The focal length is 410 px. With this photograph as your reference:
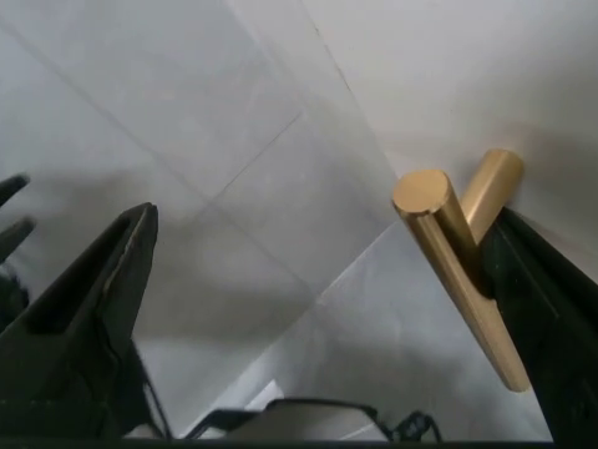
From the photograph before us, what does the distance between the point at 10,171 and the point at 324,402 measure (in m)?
0.559

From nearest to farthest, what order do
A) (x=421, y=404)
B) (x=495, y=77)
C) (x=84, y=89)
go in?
(x=495, y=77) < (x=84, y=89) < (x=421, y=404)

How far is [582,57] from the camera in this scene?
0.263 meters

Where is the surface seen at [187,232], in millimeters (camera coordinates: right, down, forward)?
(-196, 14, 704)

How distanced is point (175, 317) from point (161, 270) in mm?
123

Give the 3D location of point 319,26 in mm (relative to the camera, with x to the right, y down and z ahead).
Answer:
(25, -251, 516)

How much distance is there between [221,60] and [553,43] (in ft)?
1.395

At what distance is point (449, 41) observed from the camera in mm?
349

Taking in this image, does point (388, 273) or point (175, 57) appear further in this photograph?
point (388, 273)

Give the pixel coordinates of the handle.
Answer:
(459,275)

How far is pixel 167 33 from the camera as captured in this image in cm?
53.0

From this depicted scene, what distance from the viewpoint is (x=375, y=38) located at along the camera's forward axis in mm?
435

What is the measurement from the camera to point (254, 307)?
2.851 ft

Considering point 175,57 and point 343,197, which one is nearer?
point 175,57

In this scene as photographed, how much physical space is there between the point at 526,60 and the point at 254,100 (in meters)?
0.407

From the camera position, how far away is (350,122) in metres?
0.676

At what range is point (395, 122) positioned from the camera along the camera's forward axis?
54.2 centimetres

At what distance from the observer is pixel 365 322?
0.861 m
